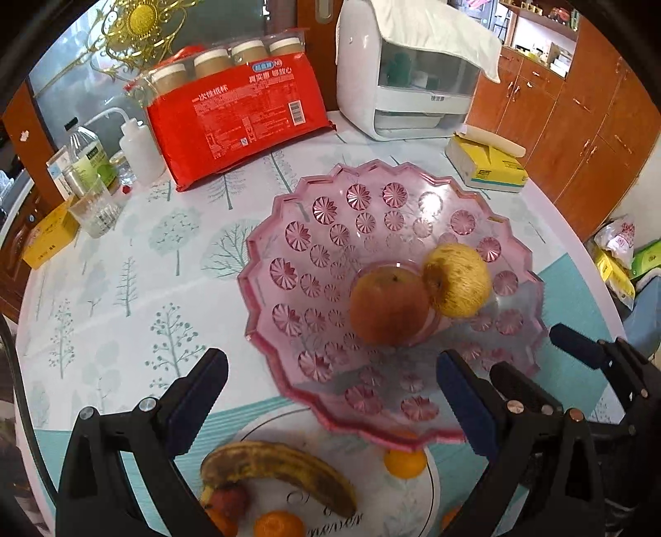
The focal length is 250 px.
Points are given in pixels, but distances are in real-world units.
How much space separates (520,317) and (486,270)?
0.189 ft

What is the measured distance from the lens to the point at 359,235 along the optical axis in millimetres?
274

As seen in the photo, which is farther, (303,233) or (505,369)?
(303,233)

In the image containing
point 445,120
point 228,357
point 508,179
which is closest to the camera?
point 228,357

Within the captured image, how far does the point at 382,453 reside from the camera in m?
0.180

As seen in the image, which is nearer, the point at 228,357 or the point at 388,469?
the point at 388,469

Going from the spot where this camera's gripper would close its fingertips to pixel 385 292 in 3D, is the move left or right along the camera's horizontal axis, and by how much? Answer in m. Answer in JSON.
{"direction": "right", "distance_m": 0.044}

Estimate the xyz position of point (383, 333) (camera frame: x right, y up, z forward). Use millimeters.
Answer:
(42, -41, 192)

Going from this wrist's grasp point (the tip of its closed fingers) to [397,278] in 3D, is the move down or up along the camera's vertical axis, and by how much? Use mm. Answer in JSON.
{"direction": "up", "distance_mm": 36}

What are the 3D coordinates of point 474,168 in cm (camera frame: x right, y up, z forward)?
(23.0, 17.6, 32.7)

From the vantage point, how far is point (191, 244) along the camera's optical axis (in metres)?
0.288

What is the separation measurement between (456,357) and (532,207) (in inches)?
17.58

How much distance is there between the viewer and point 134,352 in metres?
0.214

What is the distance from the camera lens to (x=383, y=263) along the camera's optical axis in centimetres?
27.5

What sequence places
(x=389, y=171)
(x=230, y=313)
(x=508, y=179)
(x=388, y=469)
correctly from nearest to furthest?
(x=388, y=469), (x=230, y=313), (x=389, y=171), (x=508, y=179)

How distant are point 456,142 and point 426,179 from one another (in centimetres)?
18.7

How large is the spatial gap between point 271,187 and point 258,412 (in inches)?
11.35

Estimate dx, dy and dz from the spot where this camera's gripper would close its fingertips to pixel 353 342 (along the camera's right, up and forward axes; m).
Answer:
(0.022, -0.021, 0.090)

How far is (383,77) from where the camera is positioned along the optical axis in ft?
0.954

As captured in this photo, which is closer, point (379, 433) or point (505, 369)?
point (505, 369)

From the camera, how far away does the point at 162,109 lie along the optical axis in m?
0.234

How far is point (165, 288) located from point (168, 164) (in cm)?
19.5

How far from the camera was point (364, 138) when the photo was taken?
1.365 feet

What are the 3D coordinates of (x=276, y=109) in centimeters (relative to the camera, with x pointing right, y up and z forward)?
(-8.2, 26.9, 32.9)

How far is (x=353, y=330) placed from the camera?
0.231m

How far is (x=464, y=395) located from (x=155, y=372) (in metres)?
0.270

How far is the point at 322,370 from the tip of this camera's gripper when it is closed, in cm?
5.5
